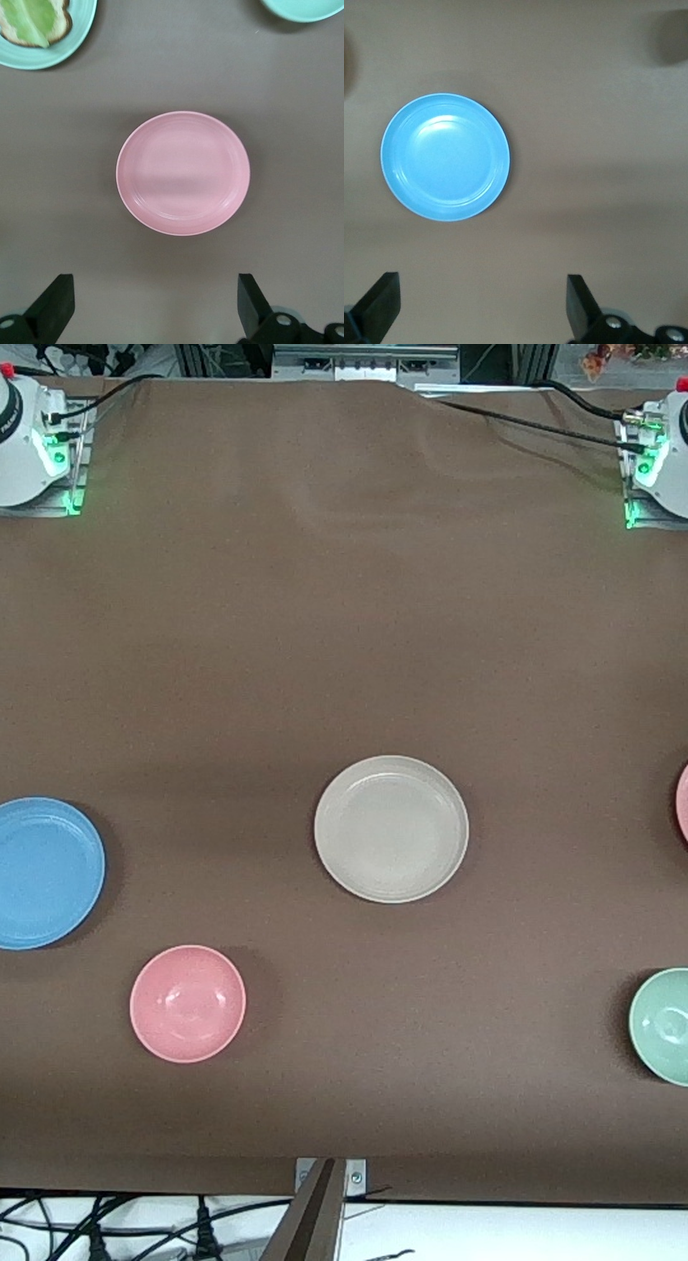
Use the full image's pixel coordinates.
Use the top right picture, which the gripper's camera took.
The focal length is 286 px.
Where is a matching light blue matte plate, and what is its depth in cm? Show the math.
Position in the image: (445, 156)
Opposite edges: (380, 157), (510, 157)
Size in the image = 510 - 380 = 130 px
Actual size ≈ 20.3 cm
Distance = focal length * actual size / size in the image = 286 * 20.3 / 130 = 44.7 cm
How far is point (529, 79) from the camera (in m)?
0.438
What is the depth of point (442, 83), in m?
0.439
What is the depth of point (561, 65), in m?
0.434
